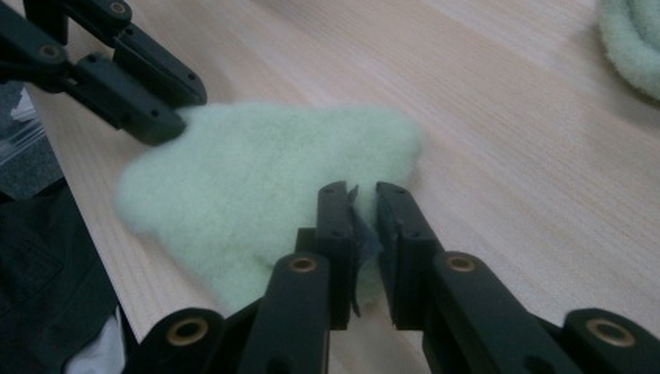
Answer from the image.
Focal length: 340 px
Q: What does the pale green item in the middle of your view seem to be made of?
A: Soft, fuzzy fabric
Q: Next: the point at (411, 278) or the point at (646, 194), which is closer to the camera?
A: point at (411, 278)
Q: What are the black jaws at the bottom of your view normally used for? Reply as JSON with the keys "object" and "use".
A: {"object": "black jaws", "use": "gripping and holding things"}
Q: Camera-to-fleece near (257, 179) range in cm? Digits only.
A: 12.5
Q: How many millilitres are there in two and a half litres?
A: 2,500 millilitres
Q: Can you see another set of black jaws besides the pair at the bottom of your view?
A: Yes, at the upper left.
Q: Can you tell how far the point at (223, 141) is from the camera in cm? Digits only.
A: 13.3
